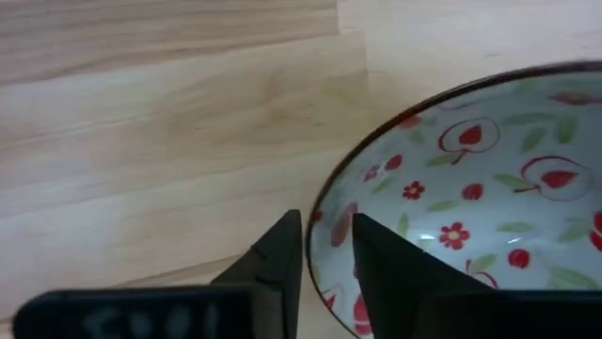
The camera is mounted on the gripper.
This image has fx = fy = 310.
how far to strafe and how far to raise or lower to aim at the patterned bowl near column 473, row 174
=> right: 2.1 in, up: 0.7 in
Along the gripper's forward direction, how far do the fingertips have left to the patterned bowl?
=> 0.3 in
